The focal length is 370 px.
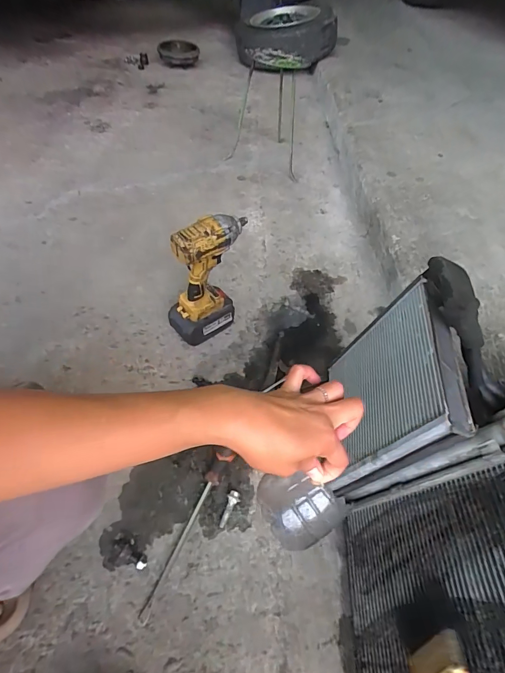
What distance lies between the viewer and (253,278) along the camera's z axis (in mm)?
933

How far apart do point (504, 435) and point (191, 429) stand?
0.35 m

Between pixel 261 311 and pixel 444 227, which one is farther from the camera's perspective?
pixel 444 227

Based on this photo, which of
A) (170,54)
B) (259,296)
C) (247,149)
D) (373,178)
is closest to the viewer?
(259,296)

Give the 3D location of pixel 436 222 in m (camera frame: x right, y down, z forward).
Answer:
(0.501, -0.311, 0.985)

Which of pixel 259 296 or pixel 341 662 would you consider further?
pixel 259 296

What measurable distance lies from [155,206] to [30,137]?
516 mm

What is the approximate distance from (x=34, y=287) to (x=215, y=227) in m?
0.47

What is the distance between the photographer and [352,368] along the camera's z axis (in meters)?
0.64

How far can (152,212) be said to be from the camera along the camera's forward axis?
1051mm

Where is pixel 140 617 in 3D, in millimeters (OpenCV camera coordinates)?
(-146, 367, 509)

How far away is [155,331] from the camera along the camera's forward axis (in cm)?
79.6

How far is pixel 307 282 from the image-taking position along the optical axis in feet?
3.09

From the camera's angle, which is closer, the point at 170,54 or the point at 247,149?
the point at 247,149

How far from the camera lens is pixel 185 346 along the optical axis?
782mm

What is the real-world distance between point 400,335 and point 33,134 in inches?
51.05

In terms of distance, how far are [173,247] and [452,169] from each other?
1056mm

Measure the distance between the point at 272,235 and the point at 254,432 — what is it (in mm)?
855

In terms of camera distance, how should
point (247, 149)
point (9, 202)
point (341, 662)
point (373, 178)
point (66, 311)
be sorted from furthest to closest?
point (247, 149), point (373, 178), point (9, 202), point (66, 311), point (341, 662)

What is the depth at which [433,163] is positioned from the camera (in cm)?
120.6

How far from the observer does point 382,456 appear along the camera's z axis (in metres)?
0.48

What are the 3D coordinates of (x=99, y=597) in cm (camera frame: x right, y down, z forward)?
(-20.2, 34.8, 51.9)

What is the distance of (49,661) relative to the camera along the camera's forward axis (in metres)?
0.48
